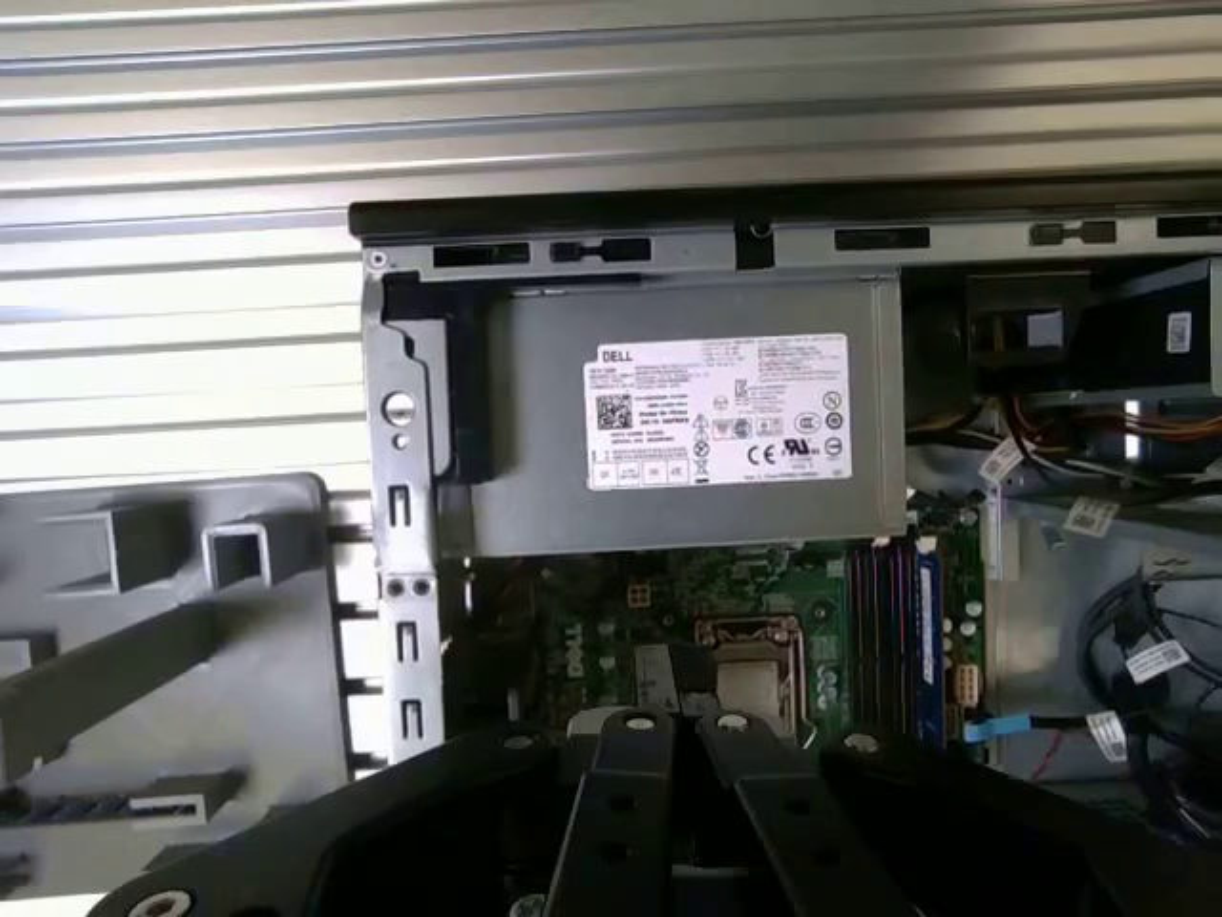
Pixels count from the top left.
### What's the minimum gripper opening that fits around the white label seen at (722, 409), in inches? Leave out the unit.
1.7

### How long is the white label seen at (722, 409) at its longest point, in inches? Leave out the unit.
3.0

